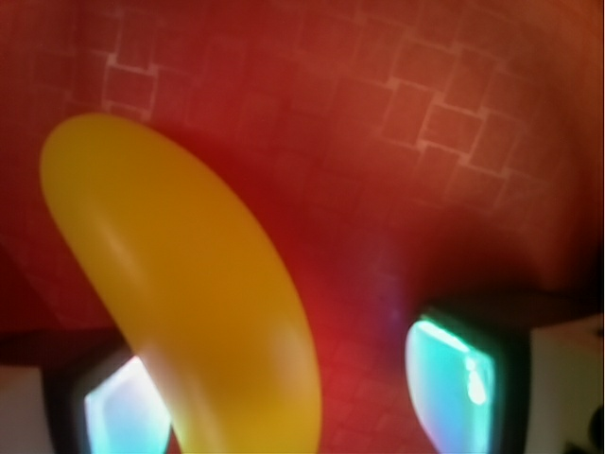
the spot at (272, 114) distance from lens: 67 millimeters
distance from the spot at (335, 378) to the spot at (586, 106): 89 millimeters
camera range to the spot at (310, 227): 73 millimeters
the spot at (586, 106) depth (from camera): 60 millimeters
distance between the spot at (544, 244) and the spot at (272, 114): 70 millimeters
